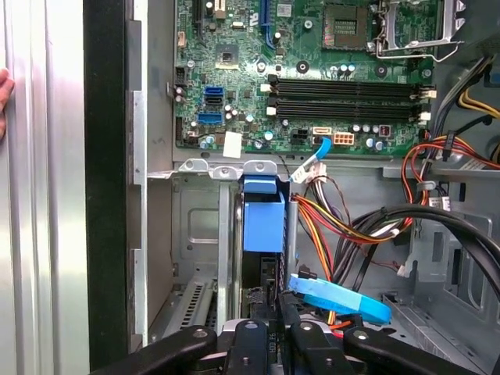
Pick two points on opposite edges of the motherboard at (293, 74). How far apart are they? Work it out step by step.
Actual size: about 24.6 cm
Opposite edges: (175, 72), (431, 78)
Size in pixels = sqrt((431 - 175)^2 + (78 - 72)^2) = 256 px
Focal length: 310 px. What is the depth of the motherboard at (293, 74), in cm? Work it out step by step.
Distance = focal length * actual size / size in pixels = 310 * 24.6 / 256 = 29.8 cm
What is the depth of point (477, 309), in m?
0.23
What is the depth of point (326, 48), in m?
0.29
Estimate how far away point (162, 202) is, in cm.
27.6
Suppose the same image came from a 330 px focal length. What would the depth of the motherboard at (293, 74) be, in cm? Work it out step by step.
Distance = focal length * actual size / size in pixels = 330 * 24.6 / 256 = 31.7 cm
